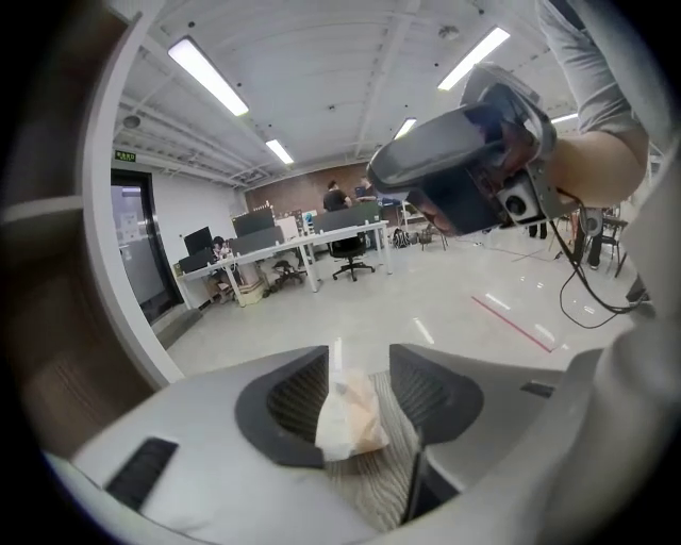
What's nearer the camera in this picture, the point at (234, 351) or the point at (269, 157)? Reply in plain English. I'd say the point at (234, 351).
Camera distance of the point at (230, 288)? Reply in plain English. Close to 265 cm.
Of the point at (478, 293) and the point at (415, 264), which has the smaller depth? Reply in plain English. The point at (478, 293) is closer to the camera.
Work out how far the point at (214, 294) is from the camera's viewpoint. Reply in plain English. It's roughly 273 cm from the lens.
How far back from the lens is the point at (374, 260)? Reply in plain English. The camera is 310 cm from the point at (374, 260).
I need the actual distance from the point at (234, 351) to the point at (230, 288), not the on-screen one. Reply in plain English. I get 189 cm.
